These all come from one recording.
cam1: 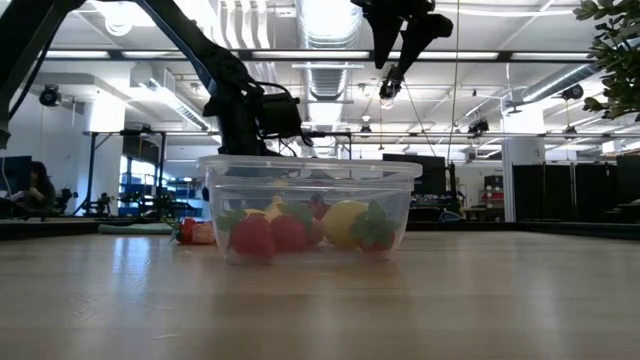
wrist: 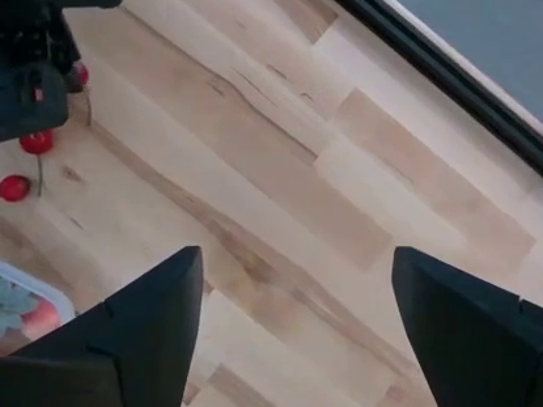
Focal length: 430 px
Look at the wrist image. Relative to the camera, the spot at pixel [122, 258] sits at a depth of 14 inches.
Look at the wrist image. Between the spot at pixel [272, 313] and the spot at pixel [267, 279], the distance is 1 inch.
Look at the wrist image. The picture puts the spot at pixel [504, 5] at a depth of 57 inches.
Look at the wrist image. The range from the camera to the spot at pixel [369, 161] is 15 inches.
